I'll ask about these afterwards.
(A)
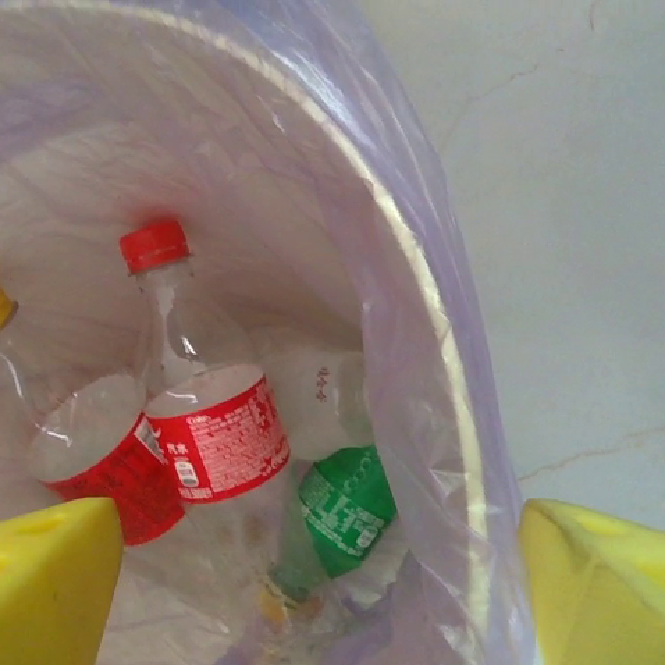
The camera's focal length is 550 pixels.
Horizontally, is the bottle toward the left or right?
Left.
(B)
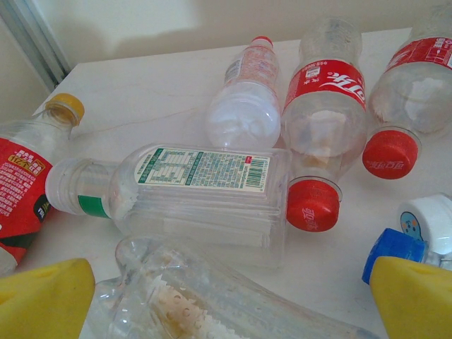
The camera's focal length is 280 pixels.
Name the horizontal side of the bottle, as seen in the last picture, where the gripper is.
Left.
